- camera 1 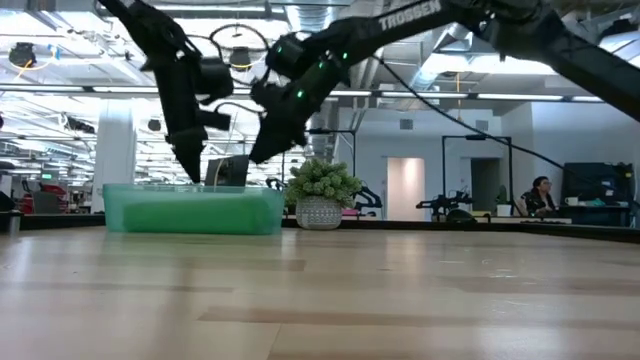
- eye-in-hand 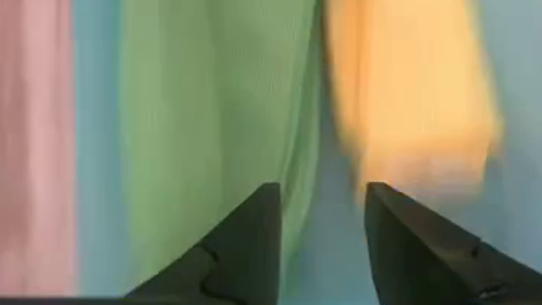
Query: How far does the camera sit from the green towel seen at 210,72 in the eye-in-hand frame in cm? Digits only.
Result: 23.4
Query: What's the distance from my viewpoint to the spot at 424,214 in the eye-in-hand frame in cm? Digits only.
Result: 8.6
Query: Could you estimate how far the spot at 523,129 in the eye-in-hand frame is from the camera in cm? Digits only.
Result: 23.0
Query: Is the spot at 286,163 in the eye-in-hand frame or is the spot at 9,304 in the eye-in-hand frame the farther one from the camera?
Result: spot at 286,163 in the eye-in-hand frame
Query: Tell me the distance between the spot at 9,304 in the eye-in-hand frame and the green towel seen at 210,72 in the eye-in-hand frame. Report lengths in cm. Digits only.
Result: 20.4
